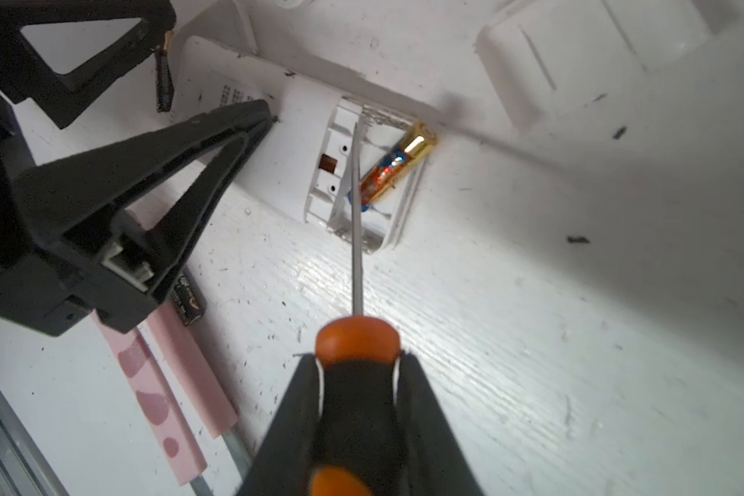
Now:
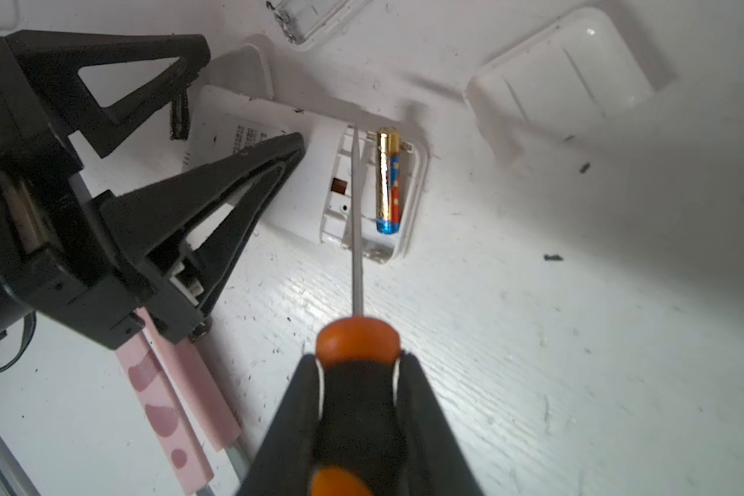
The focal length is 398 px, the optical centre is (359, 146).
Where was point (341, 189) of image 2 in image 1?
[330, 166]
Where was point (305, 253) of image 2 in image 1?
[299, 233]
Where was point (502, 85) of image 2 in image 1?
[519, 35]
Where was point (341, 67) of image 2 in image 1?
[334, 25]
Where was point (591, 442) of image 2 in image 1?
[621, 450]
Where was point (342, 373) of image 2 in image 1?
on the gripper
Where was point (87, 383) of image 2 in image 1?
[90, 363]
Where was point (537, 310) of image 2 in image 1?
[558, 299]
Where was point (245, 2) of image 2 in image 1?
out of view
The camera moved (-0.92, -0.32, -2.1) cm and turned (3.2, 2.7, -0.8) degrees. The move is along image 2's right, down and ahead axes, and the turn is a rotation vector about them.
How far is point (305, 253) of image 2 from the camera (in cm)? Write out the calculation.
In image 1: (299, 233)
Lens distortion: small
Corrected for the turn = (299, 233) rotated by (-3.2, -2.7, 0.8) degrees = (277, 256)
Disparity in x = 277 − 305 = -28 px
Pixels from centre = 277 − 359 = -82 px
Depth = (focal length × move right − pixels from centre × move ahead) ÷ disparity = (398 × (-0.92) − (-82) × (-2.1)) ÷ (-28) = (-366.16 − 172.2) ÷ (-28) = -538.36 ÷ (-28) = 19.2 cm
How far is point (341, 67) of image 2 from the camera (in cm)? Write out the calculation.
In image 1: (334, 25)
Lens distortion: small, but non-square pixels can throw off triangulation
Depth ≈ 19.2 cm
